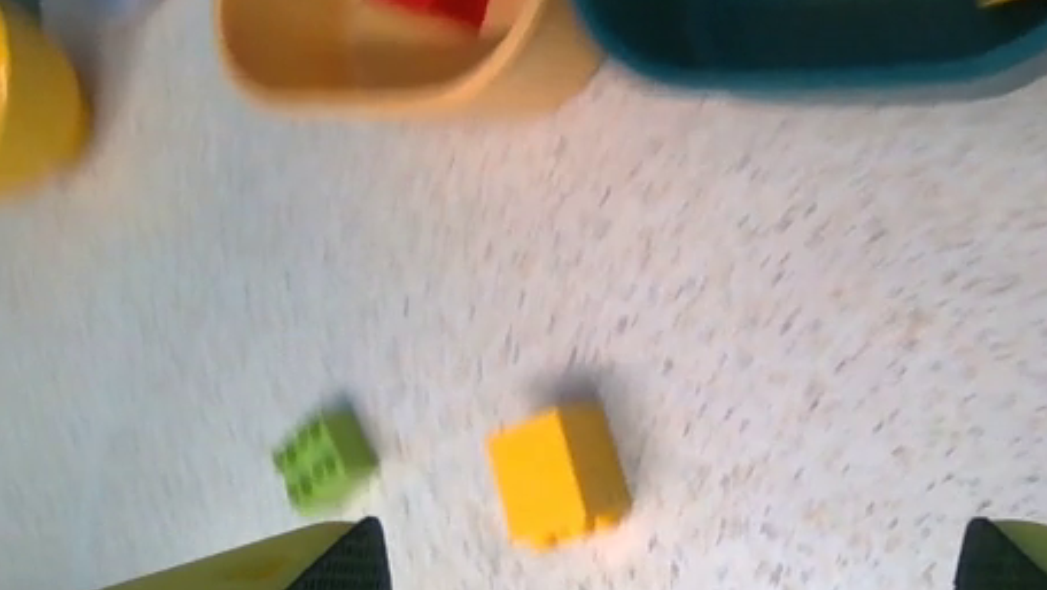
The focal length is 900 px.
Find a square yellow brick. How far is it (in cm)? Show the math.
Pixel: (554, 464)
Opposite edges: (537, 417), (577, 536)
Size in pixels = √((577 - 537)² + (536 - 417)²) = 126 px
Real size ≈ 4.1 cm
Depth = focal length × real size / size in pixels = 900 × 4.1 / 126 = 29.3 cm
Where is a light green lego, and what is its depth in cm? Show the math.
Pixel: (324, 462)
Opposite edges: (286, 483), (368, 441)
Size in pixels = √((368 - 286)² + (483 - 441)²) = 92 px
Real size ≈ 3.7 cm
Depth = focal length × real size / size in pixels = 900 × 3.7 / 92 = 36.2 cm
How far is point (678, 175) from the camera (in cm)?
32.7
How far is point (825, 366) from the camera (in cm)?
29.4
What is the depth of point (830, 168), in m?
0.301
